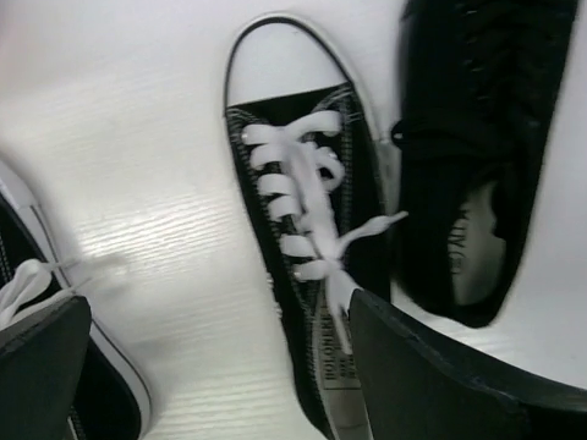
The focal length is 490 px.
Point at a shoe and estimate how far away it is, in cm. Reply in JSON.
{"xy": [492, 9], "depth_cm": 24.3}
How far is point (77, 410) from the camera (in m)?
0.28
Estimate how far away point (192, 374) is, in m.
0.32
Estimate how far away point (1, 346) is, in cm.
9.9
